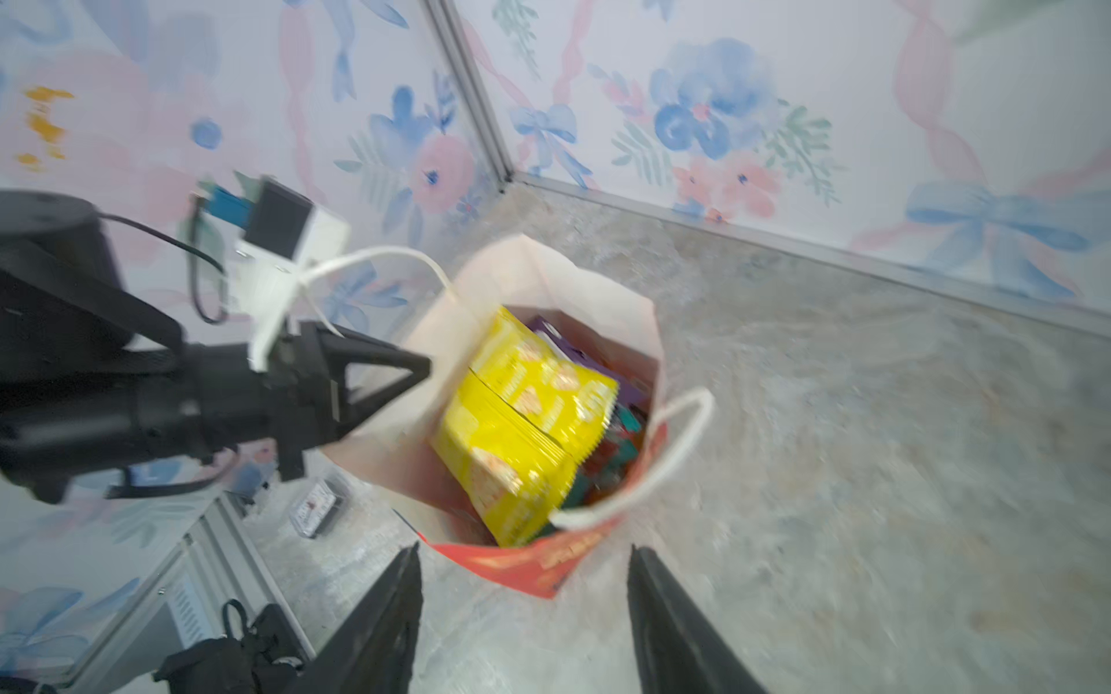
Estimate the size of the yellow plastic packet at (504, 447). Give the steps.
Actual span ≈ 11.2 cm
Edges: (472, 501), (560, 358)
Apparent span = √((560 − 472)² + (501 − 358)²) = 168 px
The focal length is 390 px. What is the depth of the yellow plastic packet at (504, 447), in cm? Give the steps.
Depth = focal length × actual span / apparent span = 390 × 11.2 / 168 = 26.0 cm
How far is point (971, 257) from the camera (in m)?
0.424
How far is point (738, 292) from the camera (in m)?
0.503
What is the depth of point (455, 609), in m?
0.432
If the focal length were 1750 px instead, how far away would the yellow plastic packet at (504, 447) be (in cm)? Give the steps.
Depth = focal length × actual span / apparent span = 1750 × 11.2 / 168 = 116.7 cm
